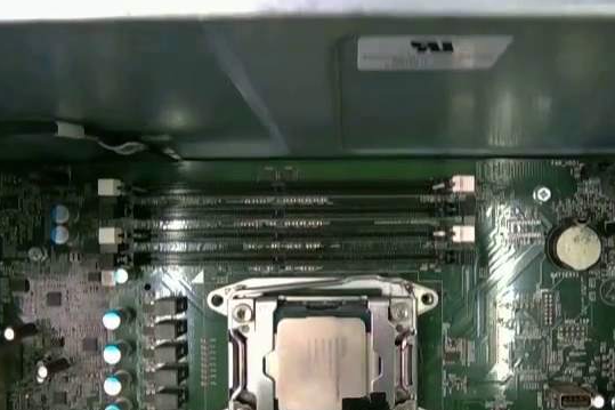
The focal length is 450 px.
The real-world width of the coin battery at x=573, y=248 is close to 23 mm.
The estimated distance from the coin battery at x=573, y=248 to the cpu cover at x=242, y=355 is 153 mm.
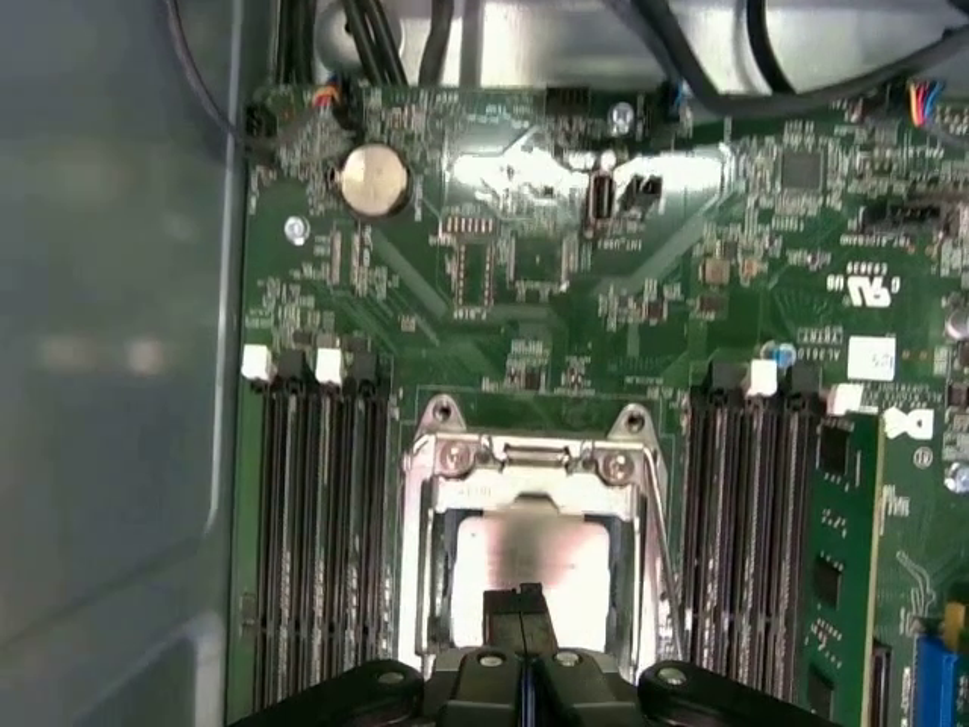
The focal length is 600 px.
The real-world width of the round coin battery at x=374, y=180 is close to 22 mm.
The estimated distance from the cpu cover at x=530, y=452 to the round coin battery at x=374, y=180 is 89 mm.
